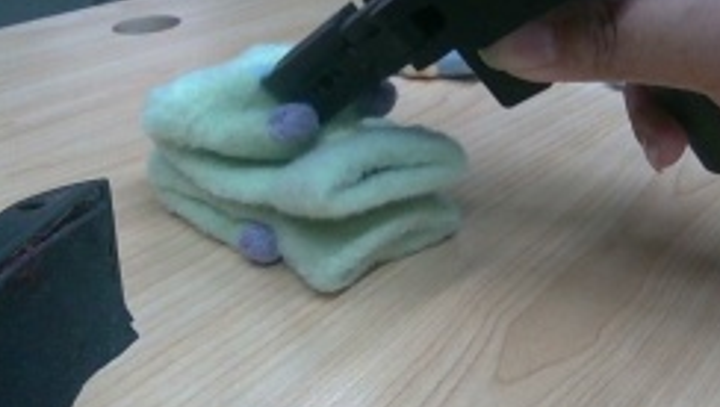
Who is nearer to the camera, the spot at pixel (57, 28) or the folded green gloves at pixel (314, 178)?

the folded green gloves at pixel (314, 178)

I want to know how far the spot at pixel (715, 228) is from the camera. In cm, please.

23.1 cm

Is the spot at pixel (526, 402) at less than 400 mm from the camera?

yes

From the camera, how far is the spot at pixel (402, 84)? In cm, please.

35.8 cm

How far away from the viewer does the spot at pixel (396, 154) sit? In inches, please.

8.0 in

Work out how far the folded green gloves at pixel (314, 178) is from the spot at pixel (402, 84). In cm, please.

18.0 cm

